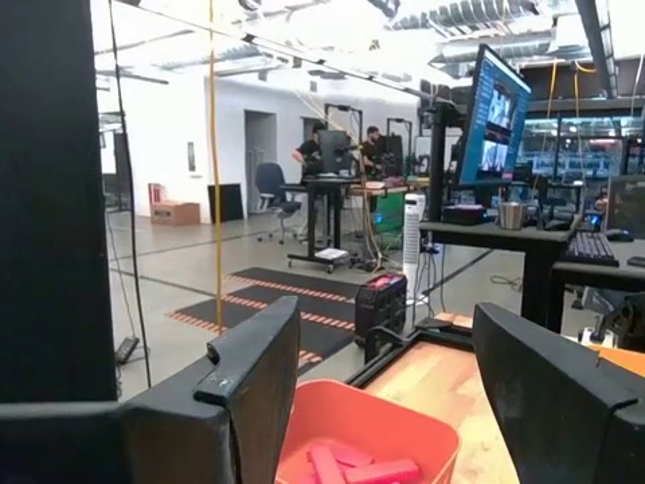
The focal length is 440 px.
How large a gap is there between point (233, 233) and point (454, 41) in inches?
151.72

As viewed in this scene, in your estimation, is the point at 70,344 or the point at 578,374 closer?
the point at 578,374

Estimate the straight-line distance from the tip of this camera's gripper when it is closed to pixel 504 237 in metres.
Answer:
1.278

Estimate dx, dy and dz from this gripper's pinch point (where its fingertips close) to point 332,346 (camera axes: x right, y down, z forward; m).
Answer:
(0.051, 0.655, 2.715)

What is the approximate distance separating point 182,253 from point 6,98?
168.22 inches

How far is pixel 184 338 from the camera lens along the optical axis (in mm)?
3021

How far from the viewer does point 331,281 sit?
4.209m

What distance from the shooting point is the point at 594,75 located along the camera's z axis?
4.937 m

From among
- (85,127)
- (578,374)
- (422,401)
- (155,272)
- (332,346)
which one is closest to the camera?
(578,374)

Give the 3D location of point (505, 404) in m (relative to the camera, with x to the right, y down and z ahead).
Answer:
(0.038, 0.033, 0.086)

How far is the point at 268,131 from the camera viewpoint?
20.704 feet

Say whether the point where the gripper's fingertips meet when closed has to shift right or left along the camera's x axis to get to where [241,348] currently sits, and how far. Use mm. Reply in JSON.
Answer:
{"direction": "left", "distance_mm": 33}

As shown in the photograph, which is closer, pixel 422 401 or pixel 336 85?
pixel 422 401

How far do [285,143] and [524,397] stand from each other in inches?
251.83

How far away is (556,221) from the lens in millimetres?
1336

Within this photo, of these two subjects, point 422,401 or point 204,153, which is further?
point 204,153

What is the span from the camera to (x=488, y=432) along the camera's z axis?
55.8 centimetres

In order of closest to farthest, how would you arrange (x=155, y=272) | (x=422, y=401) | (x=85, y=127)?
1. (x=422, y=401)
2. (x=85, y=127)
3. (x=155, y=272)

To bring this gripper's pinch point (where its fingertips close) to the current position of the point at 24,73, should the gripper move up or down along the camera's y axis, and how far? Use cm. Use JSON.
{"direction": "up", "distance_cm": 46.7}

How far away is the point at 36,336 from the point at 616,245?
183.4cm

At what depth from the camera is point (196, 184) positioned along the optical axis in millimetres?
6516

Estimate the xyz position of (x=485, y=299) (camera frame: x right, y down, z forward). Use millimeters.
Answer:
(1347, 471, 3486)

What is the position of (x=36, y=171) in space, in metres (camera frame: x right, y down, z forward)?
(-0.780, -0.193, 1.255)

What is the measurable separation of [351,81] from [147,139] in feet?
9.830

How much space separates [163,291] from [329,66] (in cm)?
340.6

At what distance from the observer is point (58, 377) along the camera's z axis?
136.8 cm

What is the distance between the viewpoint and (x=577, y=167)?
15.799ft
